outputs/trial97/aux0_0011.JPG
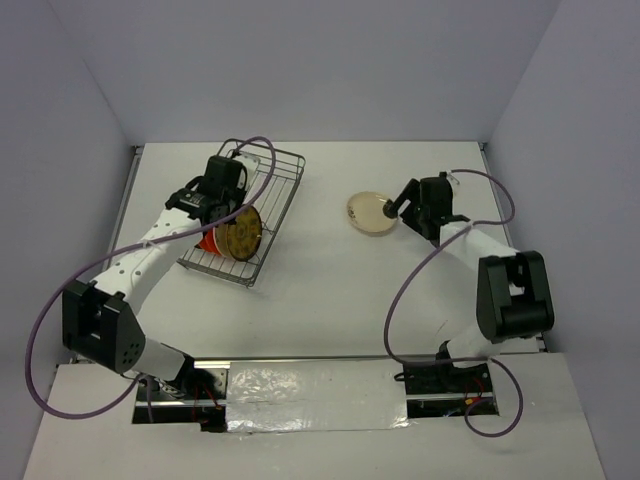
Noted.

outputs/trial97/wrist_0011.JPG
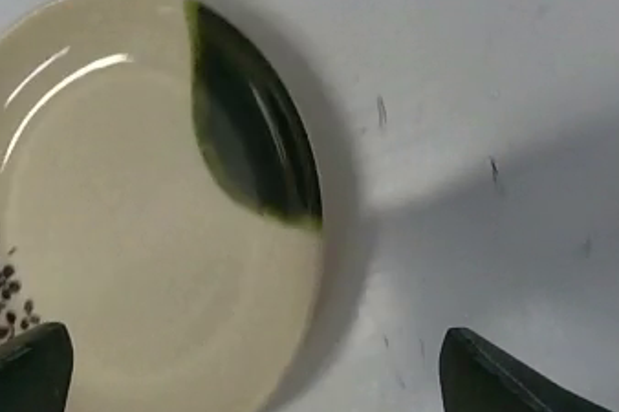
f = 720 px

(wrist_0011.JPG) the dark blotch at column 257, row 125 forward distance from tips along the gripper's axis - 8.3cm.
